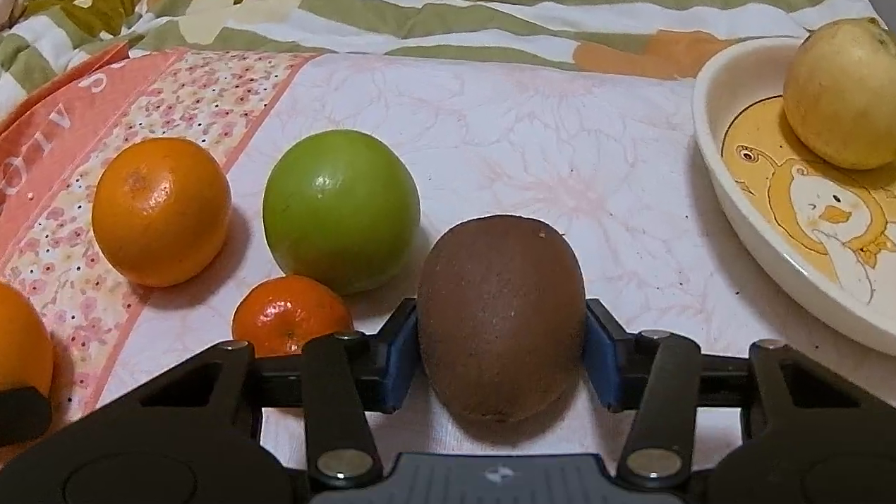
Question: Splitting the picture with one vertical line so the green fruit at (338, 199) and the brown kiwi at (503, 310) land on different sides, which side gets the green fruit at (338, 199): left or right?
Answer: Left.

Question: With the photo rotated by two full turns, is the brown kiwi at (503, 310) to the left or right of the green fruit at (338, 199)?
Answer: Right.

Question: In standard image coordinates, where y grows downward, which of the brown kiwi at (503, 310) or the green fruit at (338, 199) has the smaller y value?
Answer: The green fruit.

